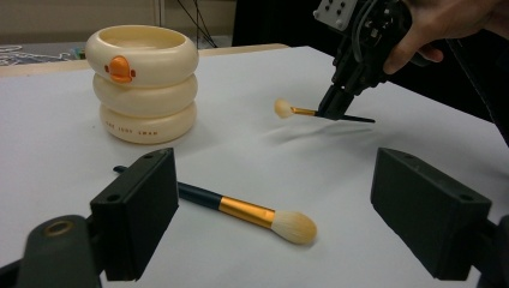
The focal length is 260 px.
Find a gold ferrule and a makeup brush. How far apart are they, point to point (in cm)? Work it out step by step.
Gold ferrule: at (250, 213), depth ≈ 21.3 cm
Makeup brush: at (292, 225), depth ≈ 20.4 cm
Offset in the image plane ≈ 3.4 cm
Depth offset = 21.3 − 20.4 = 0.9 cm
Distance = √(offset in the image plane² + depth offset²) = √(3.4² + 0.9²) = 3.5 cm
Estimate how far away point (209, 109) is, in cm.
35.3
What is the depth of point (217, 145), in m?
0.293
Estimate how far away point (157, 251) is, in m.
0.183
